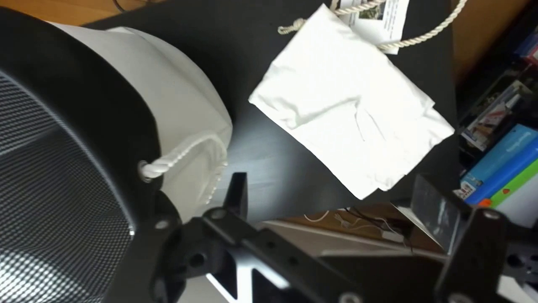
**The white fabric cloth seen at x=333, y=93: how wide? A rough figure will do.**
Probably around 0.24 m.

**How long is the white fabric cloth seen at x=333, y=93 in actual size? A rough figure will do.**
0.38 m, roughly.

